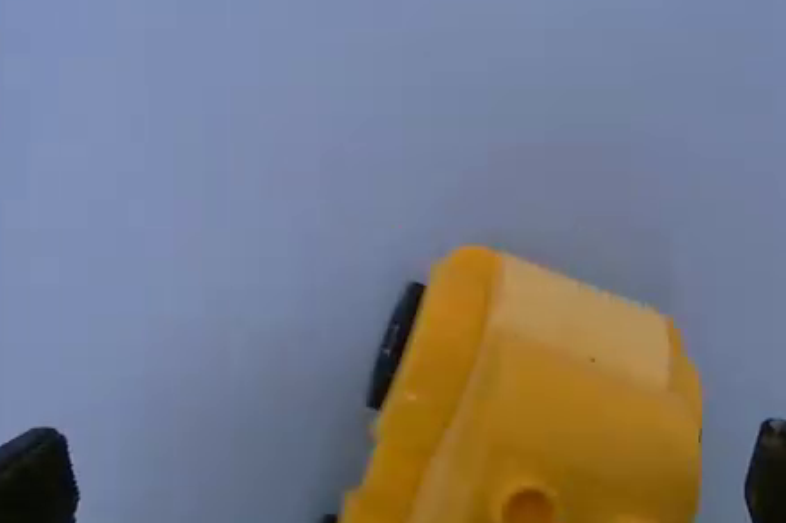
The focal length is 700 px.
Input: how much to nudge the hand left or right for the yellow vehicle
Answer in mm. A rough figure will do. Use a full sentence.
Output: With respect to the gripper tips, the lateral displacement of the yellow vehicle is 22 mm right.
Input: Guess how far the yellow vehicle is from the lens. Answer in mm. A rough figure will do. Use a full sentence.
Output: In camera coordinates, the yellow vehicle has a depth of 93 mm.
